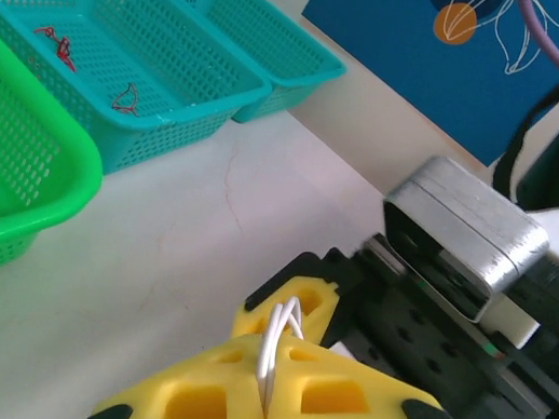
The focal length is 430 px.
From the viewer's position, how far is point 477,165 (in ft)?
2.31

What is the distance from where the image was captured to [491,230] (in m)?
0.12

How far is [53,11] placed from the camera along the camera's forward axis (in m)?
0.56

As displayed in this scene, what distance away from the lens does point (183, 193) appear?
1.551 ft

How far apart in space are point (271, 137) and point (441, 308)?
20.23 inches

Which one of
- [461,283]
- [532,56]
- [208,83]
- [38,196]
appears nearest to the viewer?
[461,283]

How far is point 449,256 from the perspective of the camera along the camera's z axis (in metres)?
0.13

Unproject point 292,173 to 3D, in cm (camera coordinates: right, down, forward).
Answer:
(1.9, -5.3, 62.0)

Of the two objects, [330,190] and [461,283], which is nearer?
[461,283]

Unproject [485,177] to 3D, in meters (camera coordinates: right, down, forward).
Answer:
(0.335, -0.052, 0.705)

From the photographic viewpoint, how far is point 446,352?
16.6cm

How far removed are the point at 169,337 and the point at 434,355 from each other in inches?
9.44

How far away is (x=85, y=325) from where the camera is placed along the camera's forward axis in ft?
1.04

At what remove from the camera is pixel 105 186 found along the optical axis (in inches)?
16.55

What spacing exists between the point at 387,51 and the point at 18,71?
572 mm

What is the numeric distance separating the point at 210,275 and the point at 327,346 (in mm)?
222

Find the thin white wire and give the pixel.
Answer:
(267, 354)
